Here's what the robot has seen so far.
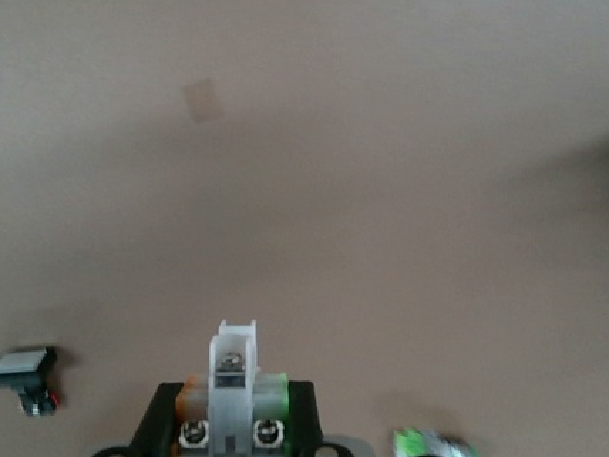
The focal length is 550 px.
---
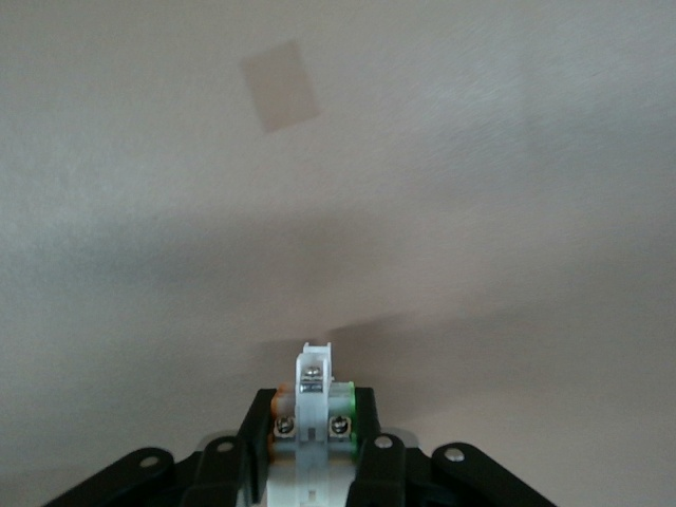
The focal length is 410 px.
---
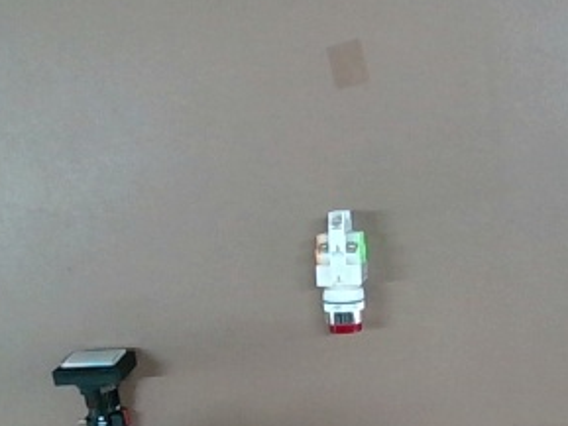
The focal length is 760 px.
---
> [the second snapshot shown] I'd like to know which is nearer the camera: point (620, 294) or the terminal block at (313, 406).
the terminal block at (313, 406)
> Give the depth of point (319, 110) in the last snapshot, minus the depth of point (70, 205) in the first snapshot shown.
10 cm
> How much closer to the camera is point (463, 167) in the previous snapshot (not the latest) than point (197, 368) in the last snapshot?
40 cm
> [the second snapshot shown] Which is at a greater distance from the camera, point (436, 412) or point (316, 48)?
point (436, 412)
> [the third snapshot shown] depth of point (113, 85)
57 cm
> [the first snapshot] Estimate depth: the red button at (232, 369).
15 cm
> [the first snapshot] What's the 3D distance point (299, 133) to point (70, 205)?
20 cm
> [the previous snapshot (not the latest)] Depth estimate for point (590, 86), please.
16 cm
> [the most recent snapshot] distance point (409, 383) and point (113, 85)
30 cm
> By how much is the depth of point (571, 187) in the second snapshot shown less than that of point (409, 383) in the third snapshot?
36 cm
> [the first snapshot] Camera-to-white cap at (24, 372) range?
45 cm
